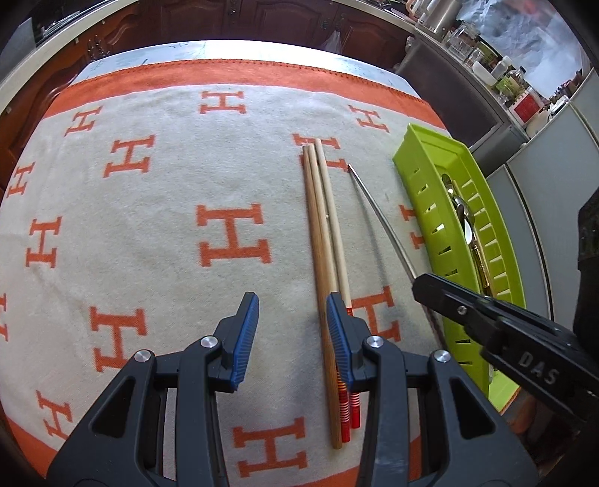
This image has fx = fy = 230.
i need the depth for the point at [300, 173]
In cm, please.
18.7 centimetres
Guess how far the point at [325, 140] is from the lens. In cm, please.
21.2 centimetres
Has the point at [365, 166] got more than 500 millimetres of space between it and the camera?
No
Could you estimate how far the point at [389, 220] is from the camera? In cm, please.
19.1 centimetres
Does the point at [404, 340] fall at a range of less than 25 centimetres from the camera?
Yes
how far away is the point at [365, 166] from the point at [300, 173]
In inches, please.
2.8 inches
